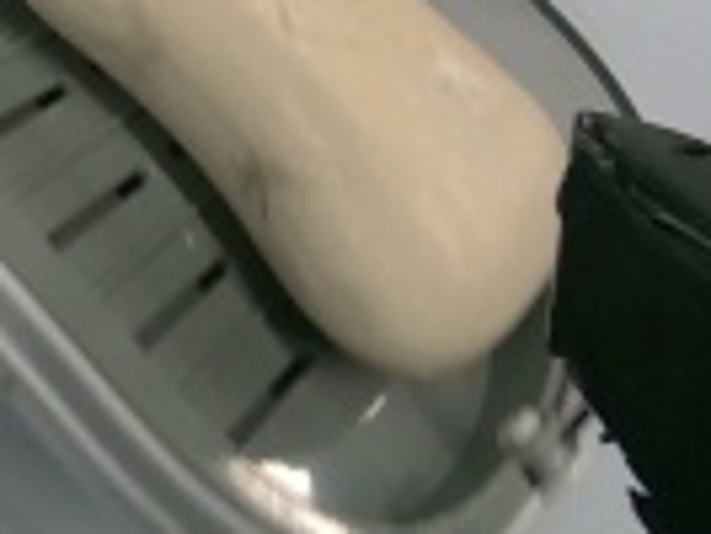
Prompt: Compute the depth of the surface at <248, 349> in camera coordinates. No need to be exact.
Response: Roughly 0.16 metres

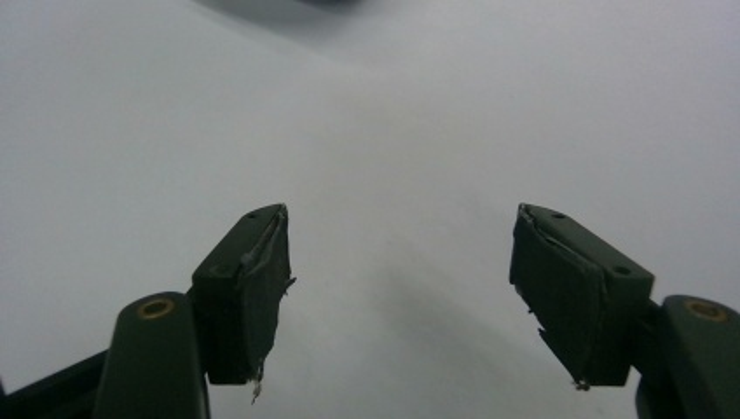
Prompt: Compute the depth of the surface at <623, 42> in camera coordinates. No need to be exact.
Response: Roughly 0.22 metres

